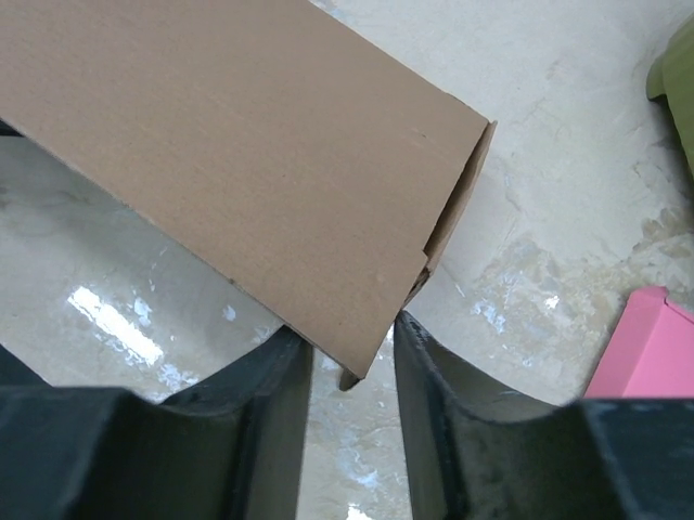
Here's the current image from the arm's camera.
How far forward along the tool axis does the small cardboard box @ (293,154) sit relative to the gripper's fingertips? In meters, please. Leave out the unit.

0.059

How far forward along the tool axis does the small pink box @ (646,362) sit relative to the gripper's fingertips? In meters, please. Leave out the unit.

0.057

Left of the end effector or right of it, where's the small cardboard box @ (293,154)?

left

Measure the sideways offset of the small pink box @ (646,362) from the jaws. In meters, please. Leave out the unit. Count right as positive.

+0.208

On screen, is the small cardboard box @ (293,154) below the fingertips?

no

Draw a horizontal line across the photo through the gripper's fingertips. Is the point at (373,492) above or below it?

below

